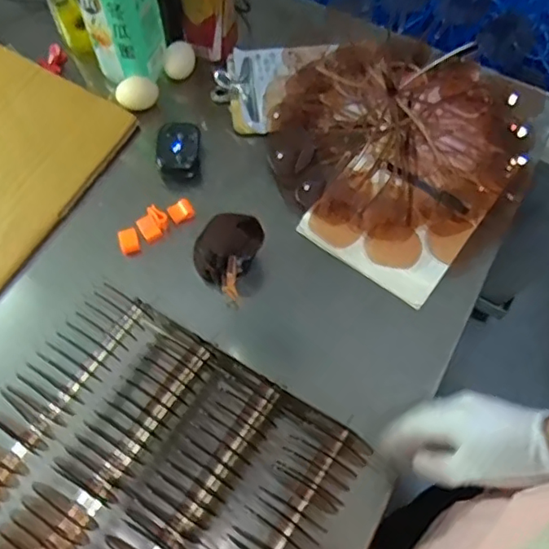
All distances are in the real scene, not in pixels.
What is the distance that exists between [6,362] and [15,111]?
1.056 ft

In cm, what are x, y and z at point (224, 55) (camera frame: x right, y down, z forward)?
(-6.9, -30.1, 80.1)

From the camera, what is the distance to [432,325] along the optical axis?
0.65 meters

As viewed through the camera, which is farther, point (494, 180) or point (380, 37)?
point (380, 37)

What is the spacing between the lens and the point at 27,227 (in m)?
0.68

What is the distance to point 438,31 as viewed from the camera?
0.85m

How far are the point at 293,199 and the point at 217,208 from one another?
0.311ft

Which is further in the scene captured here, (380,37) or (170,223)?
(380,37)

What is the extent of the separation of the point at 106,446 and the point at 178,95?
470mm

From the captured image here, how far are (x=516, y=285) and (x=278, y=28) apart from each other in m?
0.84

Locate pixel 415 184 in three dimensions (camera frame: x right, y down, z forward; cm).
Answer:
(17.6, -11.2, 72.3)

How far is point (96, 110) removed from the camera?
747 mm

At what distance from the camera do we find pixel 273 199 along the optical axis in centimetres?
71.9

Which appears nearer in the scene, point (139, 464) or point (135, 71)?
point (139, 464)

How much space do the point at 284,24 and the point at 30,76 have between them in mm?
408

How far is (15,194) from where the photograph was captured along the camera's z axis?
69.8cm

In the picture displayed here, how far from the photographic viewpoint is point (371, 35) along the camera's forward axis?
0.81m

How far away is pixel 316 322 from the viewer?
66.8cm

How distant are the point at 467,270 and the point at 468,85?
27.0 cm

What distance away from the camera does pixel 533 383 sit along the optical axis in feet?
4.77

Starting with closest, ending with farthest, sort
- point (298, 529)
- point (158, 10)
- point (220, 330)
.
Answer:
point (298, 529) < point (220, 330) < point (158, 10)

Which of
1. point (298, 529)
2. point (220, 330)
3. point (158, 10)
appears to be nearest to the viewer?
point (298, 529)

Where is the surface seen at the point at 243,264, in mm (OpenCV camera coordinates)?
(-36, -12, 671)
